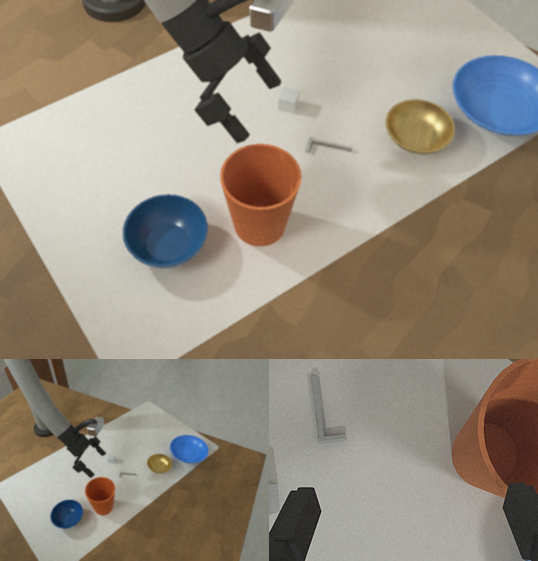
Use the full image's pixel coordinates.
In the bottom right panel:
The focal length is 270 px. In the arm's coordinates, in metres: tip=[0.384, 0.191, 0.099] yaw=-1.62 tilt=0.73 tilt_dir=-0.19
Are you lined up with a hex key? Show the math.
Hex key: pixel (320, 415)
Going straight down, the gripper lands at: (397, 493)
Offset right in the picture ≈ -0.059 m
Offset up in the picture ≈ 0.063 m
Picture right, in the arm's axes = (cos(yaw), sin(yaw)) = (cos(-1.62), sin(-1.62)) = (-0.049, -0.999)
Picture up, in the arm's axes = (-sin(yaw), cos(yaw)) = (0.999, -0.049)
Move = offset right * picture right + offset up * picture up = -0.059 * (-0.049, -0.999) + 0.063 * (0.999, -0.049) = (0.066, 0.056) m
Target = tip + move = (0.384, 0.191) + (0.066, 0.056) = (0.450, 0.247) m
Length of the move = sqrt(0.066^2 + 0.056^2) = 0.087 m
Lined up (within 0.02 m)? 0.087 >= 0.02, so no
